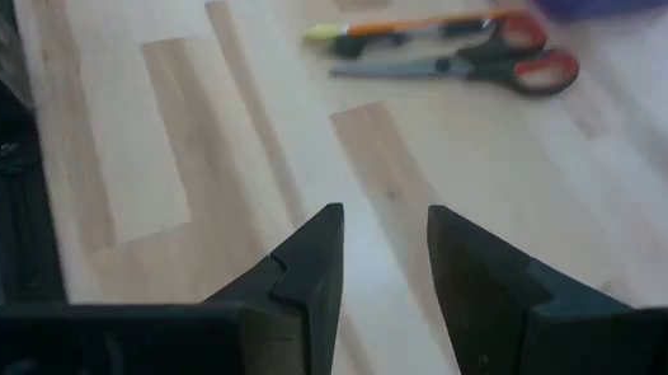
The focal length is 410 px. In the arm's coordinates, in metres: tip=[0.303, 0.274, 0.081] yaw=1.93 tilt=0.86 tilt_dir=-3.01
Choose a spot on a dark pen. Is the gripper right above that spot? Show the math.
Dark pen: pixel (377, 37)
Where the gripper would land: (317, 282)
Gap right in the picture ≈ 0.036 m
Gap up in the picture ≈ 0.163 m
Picture right, in the arm's axes = (cos(yaw), sin(yaw)) = (cos(1.93), sin(1.93)) = (-0.352, 0.936)
Picture up, in the arm's axes = (-sin(yaw), cos(yaw)) = (-0.936, -0.352)
Move = gap right × picture right + gap up × picture up = 0.036 × (-0.352, 0.936) + 0.163 × (-0.936, -0.352) = (-0.165, -0.024) m
New position = tip + move = (0.303, 0.274) + (-0.165, -0.024) = (0.138, 0.250) m
Length of the move = √((-0.165)² + (-0.024)²) = 0.167 m
Lined up (within 0.02 m)? 0.167 ≥ 0.02, so no
